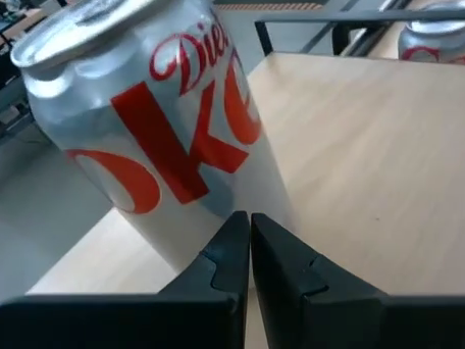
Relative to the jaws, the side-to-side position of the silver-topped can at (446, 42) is 17.3 cm to the right.
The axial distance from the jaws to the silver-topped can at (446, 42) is 18.8 cm.
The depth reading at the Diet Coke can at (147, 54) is 8.6 cm.
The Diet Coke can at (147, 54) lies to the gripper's left.
